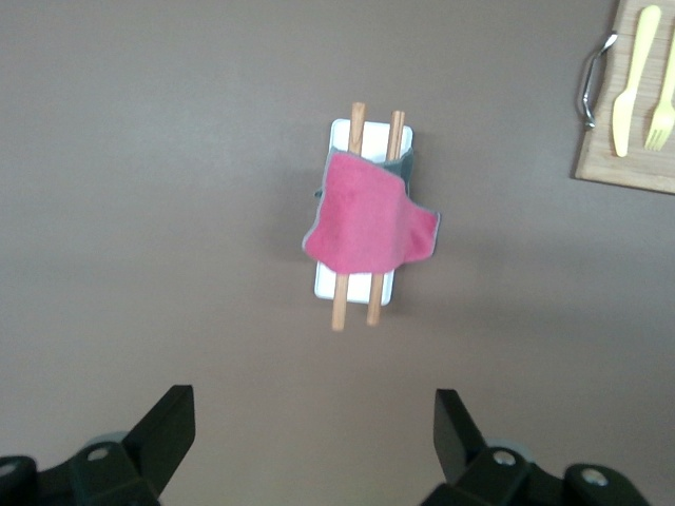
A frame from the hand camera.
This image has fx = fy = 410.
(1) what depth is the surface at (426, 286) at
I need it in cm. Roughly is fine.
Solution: 57 cm
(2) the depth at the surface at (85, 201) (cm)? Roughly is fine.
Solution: 57 cm
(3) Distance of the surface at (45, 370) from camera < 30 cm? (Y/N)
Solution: N
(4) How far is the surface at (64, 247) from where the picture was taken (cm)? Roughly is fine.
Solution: 58 cm
